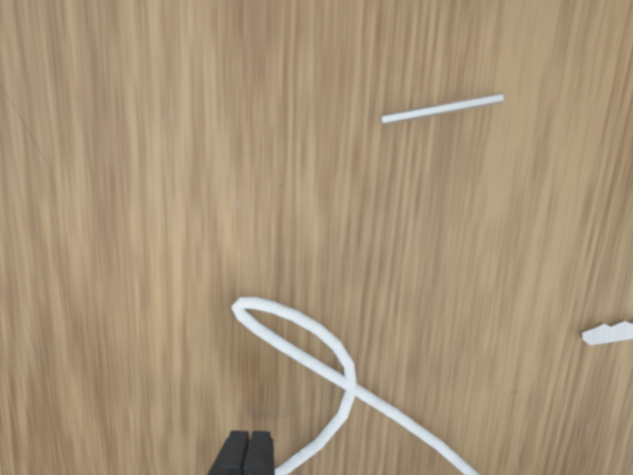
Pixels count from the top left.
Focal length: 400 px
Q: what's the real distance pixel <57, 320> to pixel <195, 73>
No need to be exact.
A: The distance is about 11 centimetres.
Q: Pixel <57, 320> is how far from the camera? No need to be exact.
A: The camera is 15 centimetres from pixel <57, 320>.
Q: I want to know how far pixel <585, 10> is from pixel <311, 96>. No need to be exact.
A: Straight line: 10 centimetres.
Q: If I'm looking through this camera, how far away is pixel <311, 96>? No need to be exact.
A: It's roughly 14 centimetres from the lens.
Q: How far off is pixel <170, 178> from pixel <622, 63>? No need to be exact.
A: About 16 centimetres, straight-line.
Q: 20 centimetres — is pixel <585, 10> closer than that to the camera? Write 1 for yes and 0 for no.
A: 1
